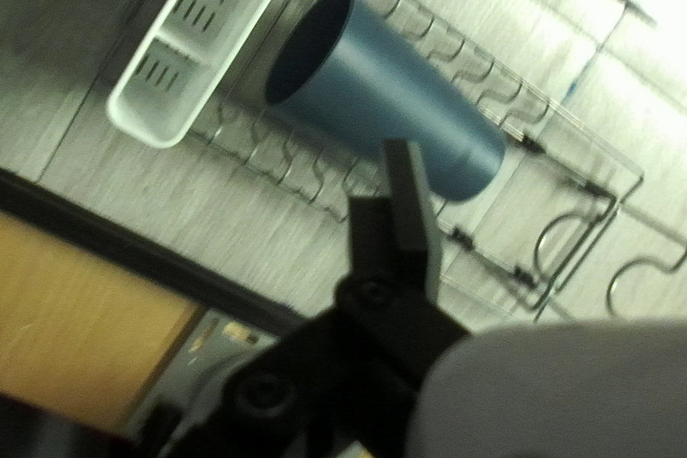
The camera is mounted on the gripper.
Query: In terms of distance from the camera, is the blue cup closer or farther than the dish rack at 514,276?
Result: closer
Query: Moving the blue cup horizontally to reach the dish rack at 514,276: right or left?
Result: right
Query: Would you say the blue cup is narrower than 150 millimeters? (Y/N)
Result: Y
